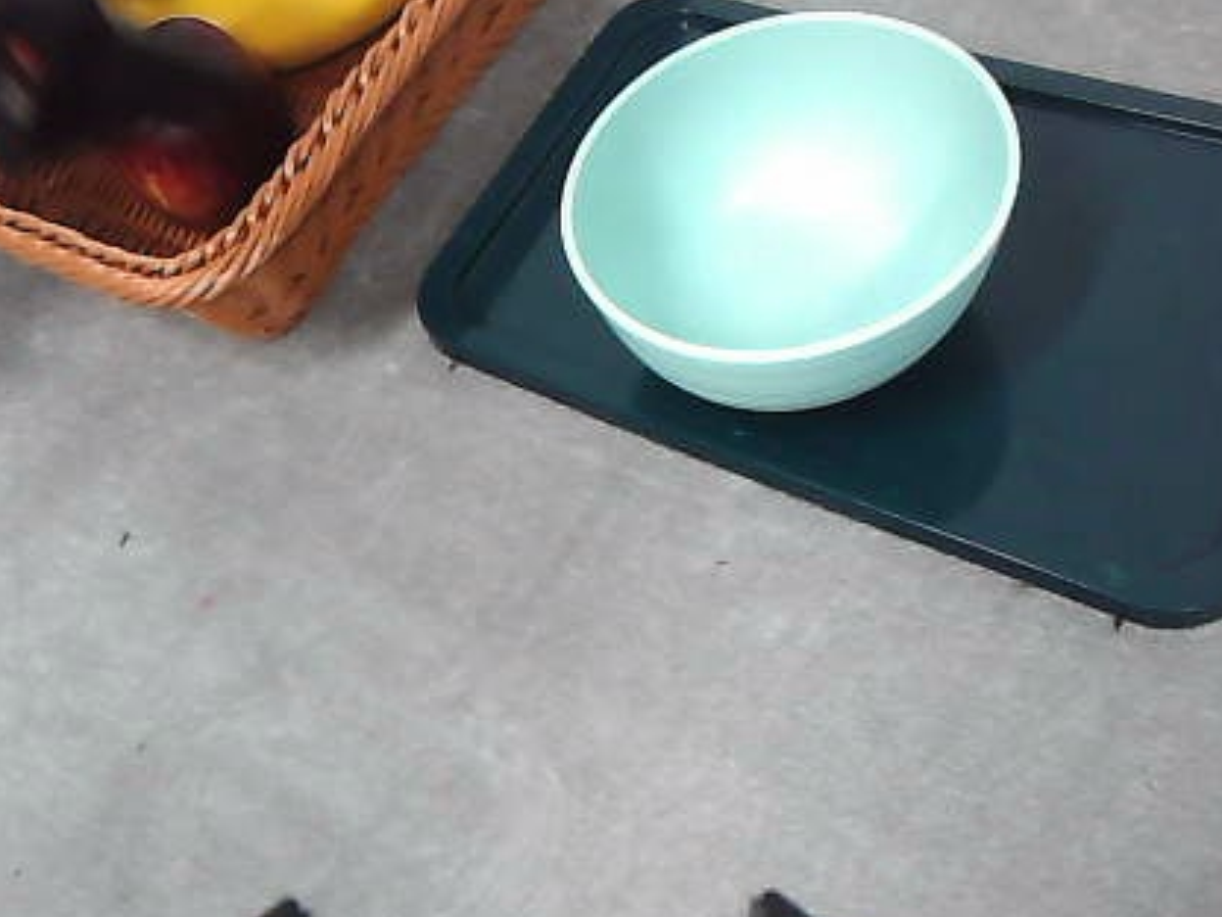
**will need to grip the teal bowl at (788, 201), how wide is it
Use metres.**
Best guess: 0.121 metres.

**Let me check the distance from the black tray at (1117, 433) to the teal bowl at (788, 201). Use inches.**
The distance is about 4.8 inches.

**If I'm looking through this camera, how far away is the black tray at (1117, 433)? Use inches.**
Somewhere near 14.1 inches.

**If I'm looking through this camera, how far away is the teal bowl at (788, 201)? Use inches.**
16.0 inches from the camera.

